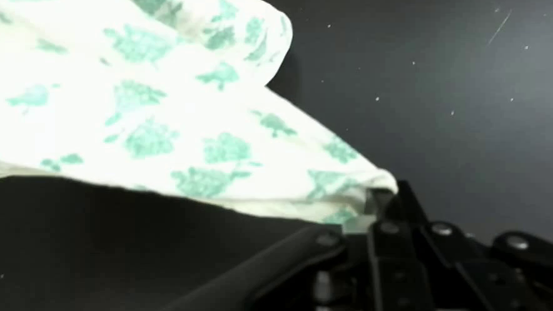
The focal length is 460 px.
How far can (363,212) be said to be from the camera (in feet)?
0.522

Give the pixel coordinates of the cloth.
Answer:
(143,96)

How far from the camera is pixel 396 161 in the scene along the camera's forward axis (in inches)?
10.97

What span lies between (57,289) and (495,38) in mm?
330

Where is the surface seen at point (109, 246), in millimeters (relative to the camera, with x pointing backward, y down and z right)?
(-318, 62, -113)

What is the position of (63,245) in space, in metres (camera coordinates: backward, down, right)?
(-0.326, 0.062, -0.146)

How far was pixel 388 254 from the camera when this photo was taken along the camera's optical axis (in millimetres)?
110

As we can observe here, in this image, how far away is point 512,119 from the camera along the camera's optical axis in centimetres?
26.5

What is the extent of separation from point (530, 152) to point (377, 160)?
0.089 metres

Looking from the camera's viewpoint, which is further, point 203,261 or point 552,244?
point 203,261

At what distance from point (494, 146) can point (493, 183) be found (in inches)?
0.87

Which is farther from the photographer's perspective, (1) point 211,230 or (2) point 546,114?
(1) point 211,230

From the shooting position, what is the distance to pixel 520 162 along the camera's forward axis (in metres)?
0.262

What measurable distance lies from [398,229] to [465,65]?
0.185 meters

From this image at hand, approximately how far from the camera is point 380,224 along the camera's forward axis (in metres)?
0.128

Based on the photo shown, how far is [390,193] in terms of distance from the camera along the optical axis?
151mm

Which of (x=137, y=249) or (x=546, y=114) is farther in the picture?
(x=137, y=249)

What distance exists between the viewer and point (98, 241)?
32.0cm
